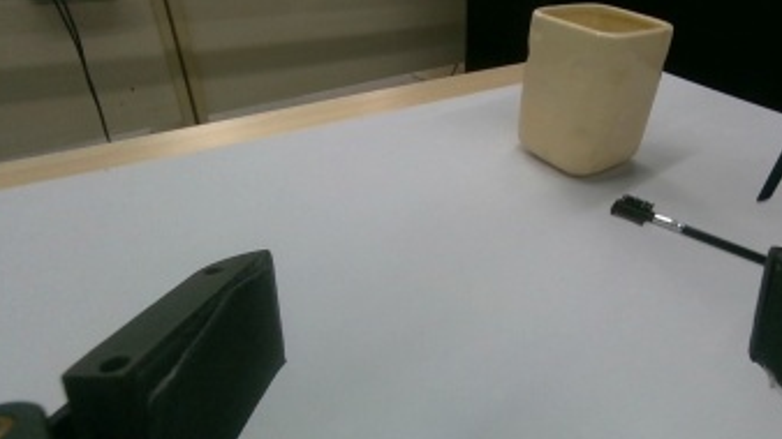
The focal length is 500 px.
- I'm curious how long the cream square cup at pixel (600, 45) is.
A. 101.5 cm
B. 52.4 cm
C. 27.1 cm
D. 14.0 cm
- D.
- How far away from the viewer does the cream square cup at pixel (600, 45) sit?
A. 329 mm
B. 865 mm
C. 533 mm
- A.
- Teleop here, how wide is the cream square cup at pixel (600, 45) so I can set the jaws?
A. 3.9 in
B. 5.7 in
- A.
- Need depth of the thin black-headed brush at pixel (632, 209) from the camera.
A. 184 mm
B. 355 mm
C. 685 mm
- B.
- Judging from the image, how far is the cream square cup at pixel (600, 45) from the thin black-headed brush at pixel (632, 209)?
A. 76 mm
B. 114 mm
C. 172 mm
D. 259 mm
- B.
